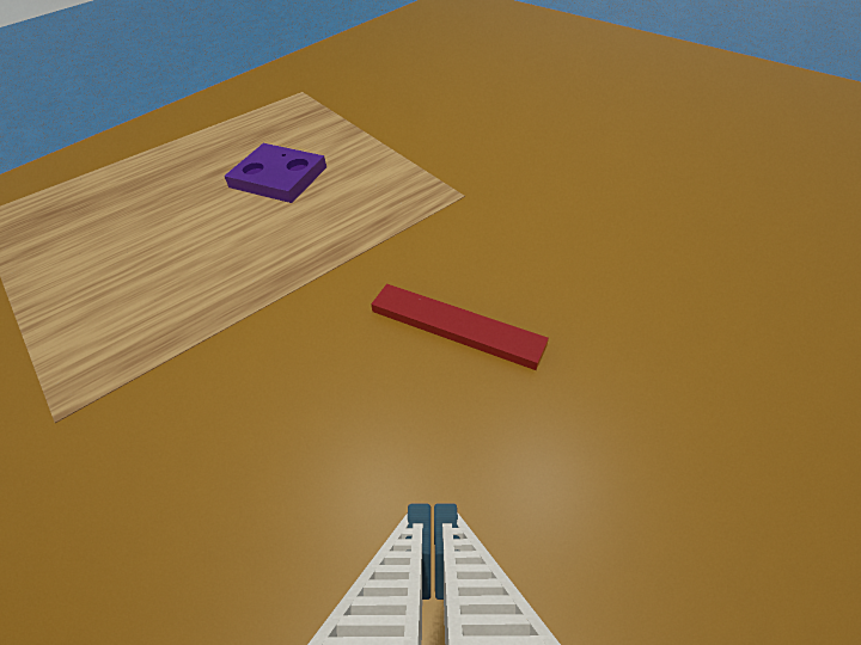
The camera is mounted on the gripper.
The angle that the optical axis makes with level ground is 49°.
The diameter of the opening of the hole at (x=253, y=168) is 2.2 cm.
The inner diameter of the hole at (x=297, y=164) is 2.3 cm.
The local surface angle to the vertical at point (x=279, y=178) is 90°.
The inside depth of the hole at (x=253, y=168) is 0.7 cm.
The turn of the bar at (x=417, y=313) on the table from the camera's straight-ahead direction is 60°.
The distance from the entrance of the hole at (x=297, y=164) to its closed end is 0.8 cm.
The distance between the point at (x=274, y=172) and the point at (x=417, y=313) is 24.4 cm.
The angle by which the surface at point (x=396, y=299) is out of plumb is 90°.
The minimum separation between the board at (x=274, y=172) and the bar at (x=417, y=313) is 16.3 cm.
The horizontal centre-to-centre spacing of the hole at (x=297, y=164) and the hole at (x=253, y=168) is 4.6 cm.
